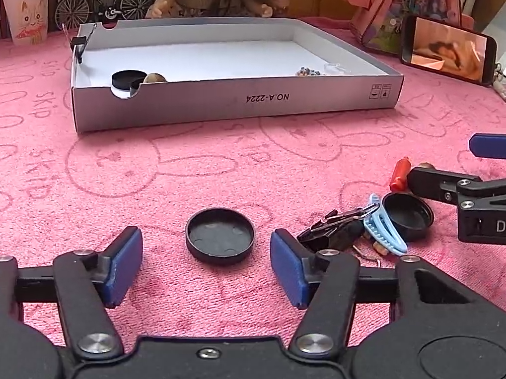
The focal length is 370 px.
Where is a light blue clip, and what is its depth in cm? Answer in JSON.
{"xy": [387, 226], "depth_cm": 18.0}
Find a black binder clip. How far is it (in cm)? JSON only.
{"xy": [329, 228], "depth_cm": 17.3}
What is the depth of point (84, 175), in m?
0.222
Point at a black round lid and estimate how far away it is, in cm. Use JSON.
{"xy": [219, 236], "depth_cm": 17.9}
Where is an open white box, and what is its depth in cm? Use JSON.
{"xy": [235, 104], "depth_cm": 28.6}
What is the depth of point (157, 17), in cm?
46.3
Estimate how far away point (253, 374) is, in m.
0.052
